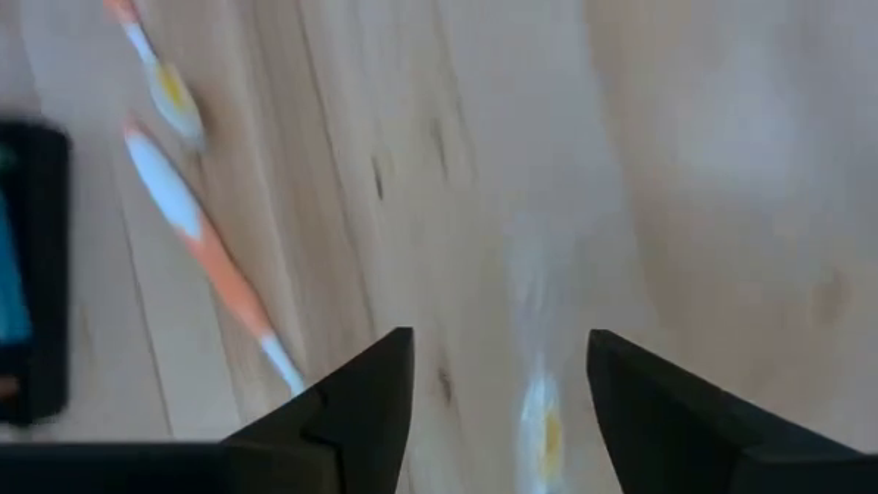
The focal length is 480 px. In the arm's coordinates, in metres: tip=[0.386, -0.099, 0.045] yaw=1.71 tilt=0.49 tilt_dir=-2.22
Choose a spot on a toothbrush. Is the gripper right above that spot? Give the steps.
Toothbrush: at (169, 191)
Spot straight below the gripper: (543, 318)
Offset right in the image: about -0.163 m
Offset up in the image: about 0.049 m
Image right, in the arm's axes = (cos(yaw), sin(yaw)) = (cos(1.71), sin(1.71)) = (-0.139, 0.990)
Image up, in the arm's axes = (-sin(yaw), cos(yaw)) = (-0.990, -0.139)
Move = offset right * image right + offset up * image up = -0.163 * (-0.139, 0.990) + 0.049 * (-0.990, -0.139) = (-0.026, -0.168) m
New position = tip + move = (0.386, -0.099) + (-0.026, -0.168) = (0.360, -0.267) m
Length of the move = sqrt((-0.026)^2 + (-0.168)^2) = 0.170 m
Lined up (within 0.02 m)? 0.170 >= 0.02, so no
